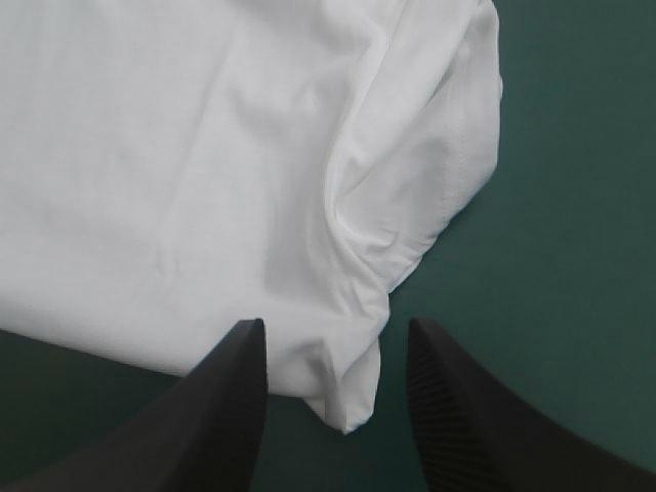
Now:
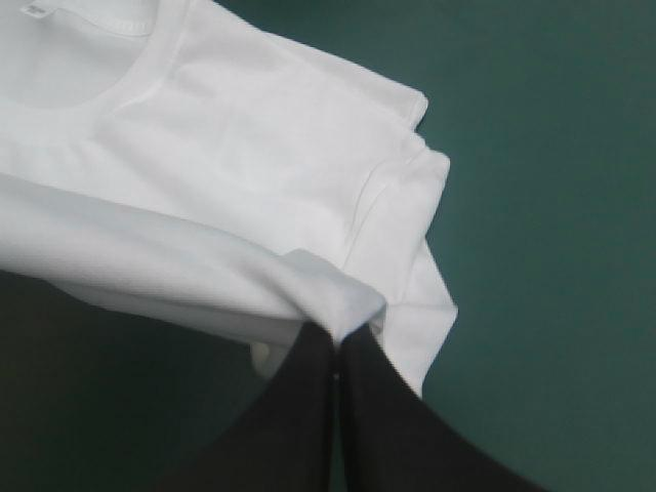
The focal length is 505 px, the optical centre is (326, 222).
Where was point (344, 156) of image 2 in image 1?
out of view
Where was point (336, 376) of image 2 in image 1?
on the gripper
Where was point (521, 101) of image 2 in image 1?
out of view
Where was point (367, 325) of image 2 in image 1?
on the gripper
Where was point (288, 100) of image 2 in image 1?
out of view
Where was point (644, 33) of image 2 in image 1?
out of view
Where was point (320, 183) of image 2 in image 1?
out of view
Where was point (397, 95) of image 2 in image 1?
out of view
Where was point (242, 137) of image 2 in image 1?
out of view
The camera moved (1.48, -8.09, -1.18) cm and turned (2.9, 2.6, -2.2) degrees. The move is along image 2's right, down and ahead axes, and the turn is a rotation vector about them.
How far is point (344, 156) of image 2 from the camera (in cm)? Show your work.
Match in image 1: out of view, so can't triangulate
Depth ≈ 28.8 cm
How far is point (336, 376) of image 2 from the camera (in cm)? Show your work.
Match in image 1: it moves with the camera, so can't triangulate
Depth ≈ 10.7 cm
